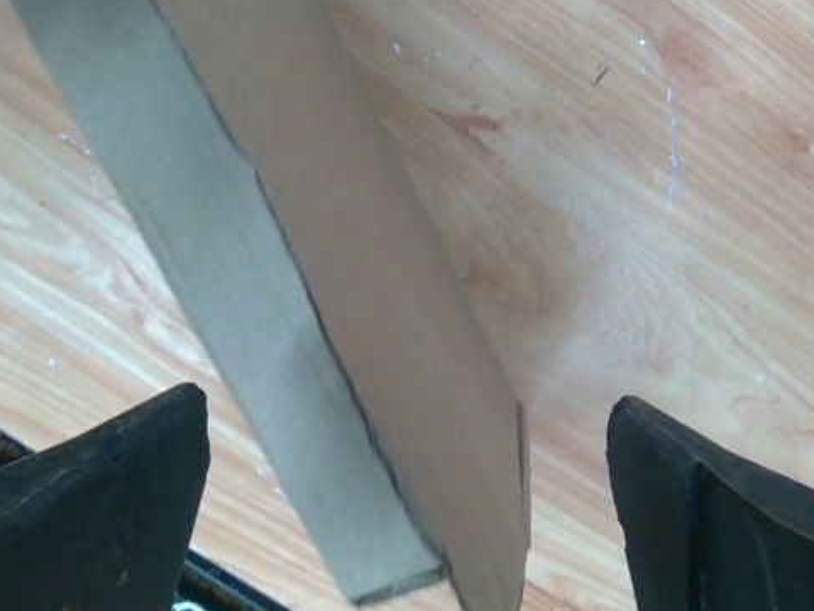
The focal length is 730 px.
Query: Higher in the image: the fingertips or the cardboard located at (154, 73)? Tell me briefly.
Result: The cardboard located at (154, 73) is higher in the image.
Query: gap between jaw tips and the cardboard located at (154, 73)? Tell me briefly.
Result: Distance from the fingertips to the cardboard: 9.3 cm.
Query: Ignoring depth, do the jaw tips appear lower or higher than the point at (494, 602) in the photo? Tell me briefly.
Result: In the photo, the jaw tips appear higher than the point at (494, 602).
